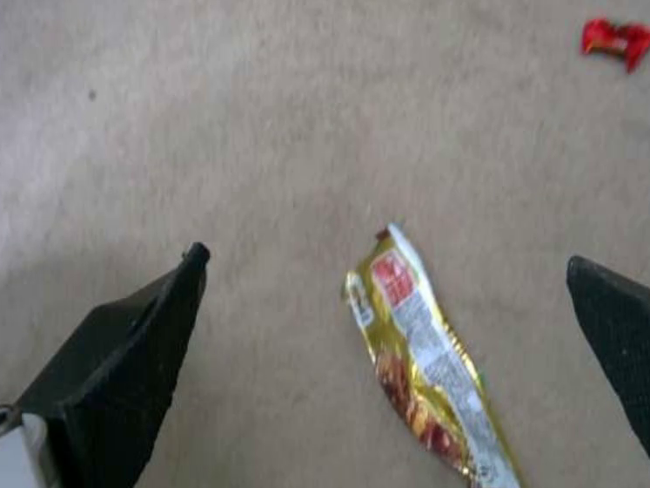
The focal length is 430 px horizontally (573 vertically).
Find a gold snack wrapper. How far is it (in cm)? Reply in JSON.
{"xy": [426, 374], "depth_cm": 33.5}
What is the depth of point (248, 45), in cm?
49.0
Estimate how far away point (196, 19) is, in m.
0.514
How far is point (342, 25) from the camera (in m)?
0.484
